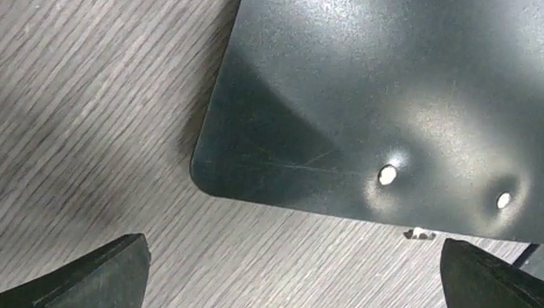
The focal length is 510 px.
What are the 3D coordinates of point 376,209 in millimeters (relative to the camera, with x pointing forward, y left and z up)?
(199, -42, -22)

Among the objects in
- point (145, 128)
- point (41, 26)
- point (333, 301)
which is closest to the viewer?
point (41, 26)

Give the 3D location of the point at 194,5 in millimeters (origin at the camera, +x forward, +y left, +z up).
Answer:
(140, 21, 40)

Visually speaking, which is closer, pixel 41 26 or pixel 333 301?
pixel 41 26

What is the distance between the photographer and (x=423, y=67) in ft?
0.593

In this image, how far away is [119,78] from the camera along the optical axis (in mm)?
140

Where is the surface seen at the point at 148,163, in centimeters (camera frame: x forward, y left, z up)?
(15.3, 3.6, -0.3)

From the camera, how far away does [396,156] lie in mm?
192

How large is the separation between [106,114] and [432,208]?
5.49 inches

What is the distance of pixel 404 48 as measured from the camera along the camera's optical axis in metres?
0.174

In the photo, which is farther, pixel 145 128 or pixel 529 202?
pixel 529 202

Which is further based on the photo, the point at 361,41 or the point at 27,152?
the point at 361,41

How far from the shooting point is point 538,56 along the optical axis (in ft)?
0.669

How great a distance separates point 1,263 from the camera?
0.146 m

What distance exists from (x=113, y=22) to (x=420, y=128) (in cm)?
11.6

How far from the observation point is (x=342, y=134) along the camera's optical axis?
0.580 feet

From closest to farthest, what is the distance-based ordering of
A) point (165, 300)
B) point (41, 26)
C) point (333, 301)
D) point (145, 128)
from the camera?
point (41, 26) → point (145, 128) → point (165, 300) → point (333, 301)

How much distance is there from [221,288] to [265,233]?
26 mm

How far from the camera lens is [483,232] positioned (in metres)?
0.238

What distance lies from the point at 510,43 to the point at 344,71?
7.6 cm

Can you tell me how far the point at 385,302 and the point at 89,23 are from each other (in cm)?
17.4

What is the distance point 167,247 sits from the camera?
0.550 feet
